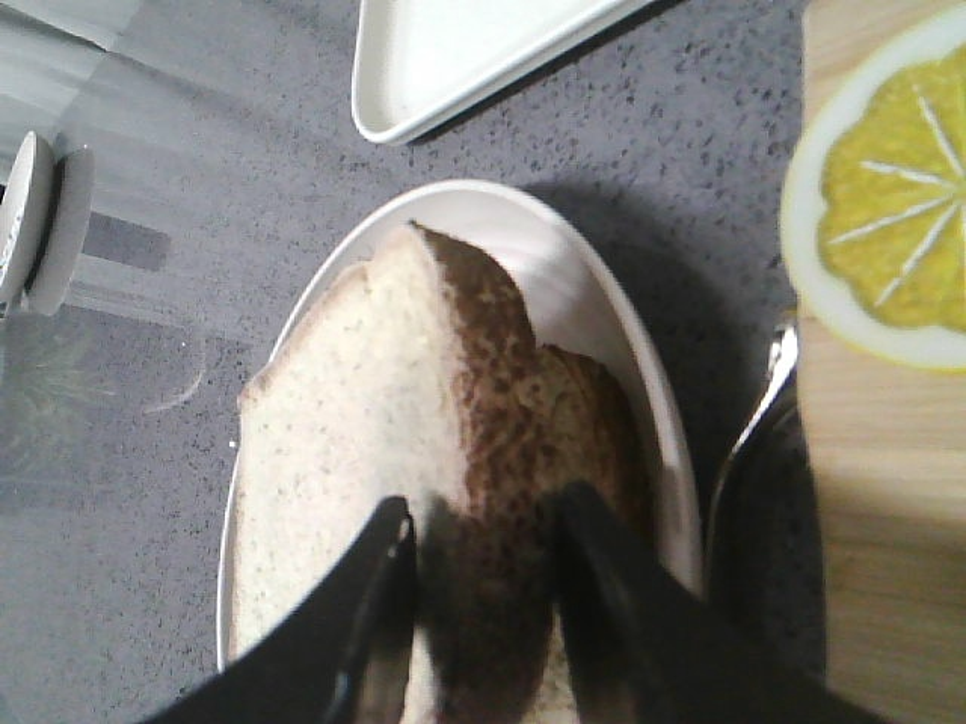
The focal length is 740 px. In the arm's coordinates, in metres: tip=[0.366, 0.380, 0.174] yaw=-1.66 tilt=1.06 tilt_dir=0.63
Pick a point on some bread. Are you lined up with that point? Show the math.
Bread: at (414, 388)
Spot straight below the gripper: (682, 560)
Error right in the picture ≈ -0.002 m
Error up in the picture ≈ 0.024 m
Picture right, in the arm's axes = (cos(yaw), sin(yaw)) = (cos(-1.66), sin(-1.66)) = (-0.089, -0.996)
Picture up, in the arm's axes = (-sin(yaw), cos(yaw)) = (0.996, -0.089)
Move = error right · picture right + error up · picture up = -0.002 · (-0.089, -0.996) + 0.024 · (0.996, -0.089) = (0.024, 0.000) m
Target = tip + move = (0.366, 0.380) + (0.024, 0.000) = (0.390, 0.380) m
Distance to move = √(0.024² + 0.000²) = 0.024 m
Lined up (within 0.02 m)? 0.024 ≥ 0.02, so no
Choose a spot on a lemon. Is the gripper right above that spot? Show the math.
Lemon: at (873, 196)
Spot straight below the gripper: (682, 560)
Error right in the picture ≈ 0.052 m
Error up in the picture ≈ 0.051 m
Picture right, in the arm's axes = (cos(yaw), sin(yaw)) = (cos(-1.66), sin(-1.66)) = (-0.089, -0.996)
Picture up, in the arm's axes = (-sin(yaw), cos(yaw)) = (0.996, -0.089)
Move = error right · picture right + error up · picture up = 0.052 · (-0.089, -0.996) + 0.051 · (0.996, -0.089) = (0.046, -0.056) m
Target = tip + move = (0.366, 0.380) + (0.046, -0.056) = (0.412, 0.324) m
Distance to move = √(0.046² + (-0.056)²) = 0.072 m
Lined up (within 0.02 m)? 0.072 ≥ 0.02, so no
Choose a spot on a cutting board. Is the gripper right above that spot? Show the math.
Cutting board: at (883, 423)
Spot straight below the gripper: (682, 560)
Error right in the picture ≈ 0.046 m
Error up in the picture ≈ 0.016 m
Picture right, in the arm's axes = (cos(yaw), sin(yaw)) = (cos(-1.66), sin(-1.66)) = (-0.089, -0.996)
Picture up, in the arm's axes = (-sin(yaw), cos(yaw)) = (0.996, -0.089)
Move = error right · picture right + error up · picture up = 0.046 · (-0.089, -0.996) + 0.016 · (0.996, -0.089) = (0.012, -0.047) m
Target = tip + move = (0.366, 0.380) + (0.012, -0.047) = (0.378, 0.333) m
Distance to move = √(0.012² + (-0.047)²) = 0.049 m
Lined up (within 0.02 m)? 0.049 ≥ 0.02, so no
